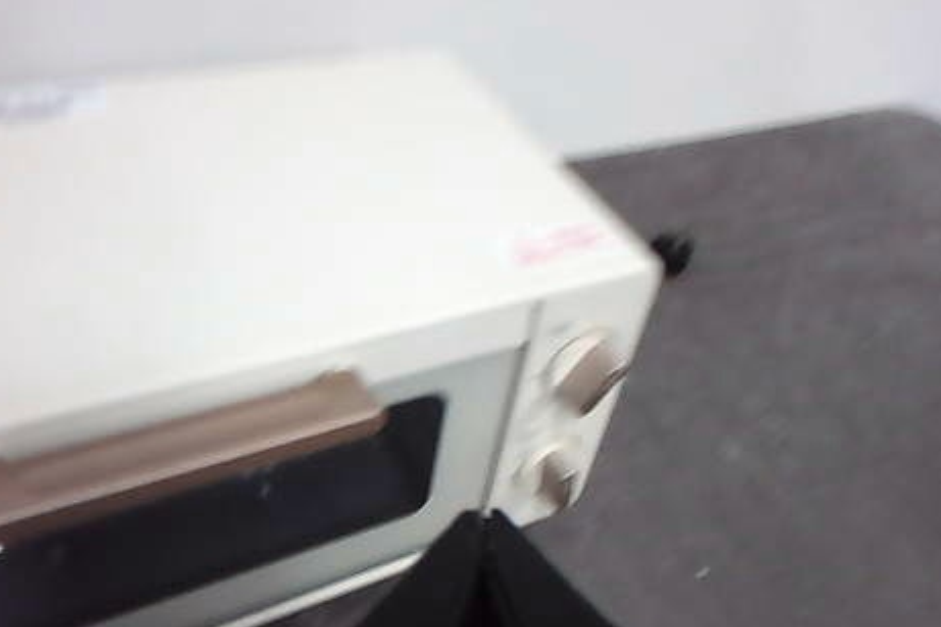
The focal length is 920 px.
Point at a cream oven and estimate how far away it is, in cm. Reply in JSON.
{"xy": [182, 344], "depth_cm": 32.3}
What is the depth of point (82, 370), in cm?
30.8
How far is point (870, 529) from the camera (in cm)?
58.1
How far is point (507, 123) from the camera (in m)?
0.466
